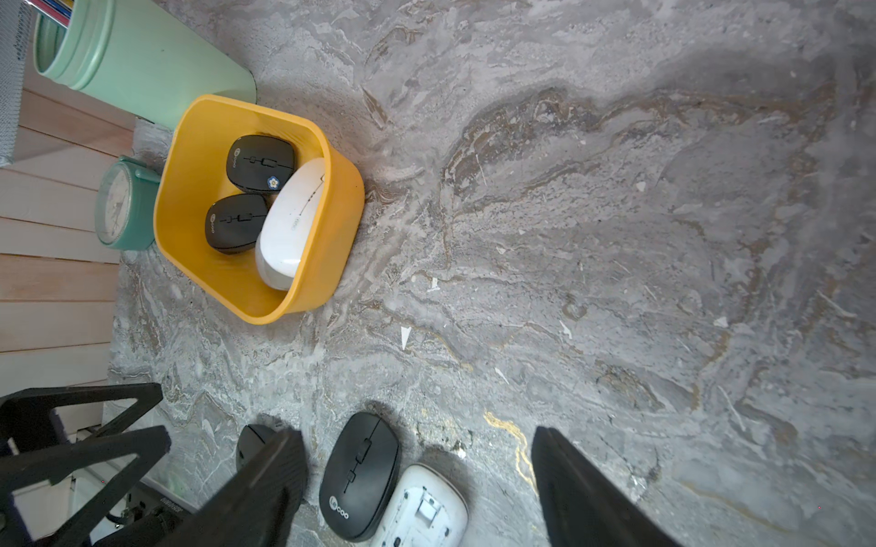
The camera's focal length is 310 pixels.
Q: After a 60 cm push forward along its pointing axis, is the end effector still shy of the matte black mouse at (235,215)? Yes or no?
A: no
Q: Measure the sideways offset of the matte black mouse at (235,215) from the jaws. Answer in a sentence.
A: In the left-right direction, the matte black mouse at (235,215) is displaced from the claw by 20.2 cm left.
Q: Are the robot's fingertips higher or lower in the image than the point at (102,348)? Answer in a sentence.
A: In the image, the robot's fingertips appear lower than the point at (102,348).
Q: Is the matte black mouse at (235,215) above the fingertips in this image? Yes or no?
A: Yes.
